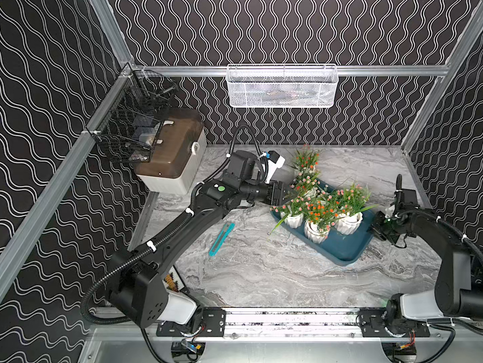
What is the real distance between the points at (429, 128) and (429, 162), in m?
0.148
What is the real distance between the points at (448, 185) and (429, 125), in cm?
28.5
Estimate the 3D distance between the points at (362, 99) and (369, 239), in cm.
58.2
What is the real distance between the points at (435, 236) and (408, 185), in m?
0.586
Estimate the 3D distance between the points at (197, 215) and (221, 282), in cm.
43.7
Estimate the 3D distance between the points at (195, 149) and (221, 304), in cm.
57.9
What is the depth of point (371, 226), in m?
0.819
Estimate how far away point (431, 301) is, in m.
0.538
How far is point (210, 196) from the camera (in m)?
0.552
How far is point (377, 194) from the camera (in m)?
1.058
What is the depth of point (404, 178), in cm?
111.4
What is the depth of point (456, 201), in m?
0.914
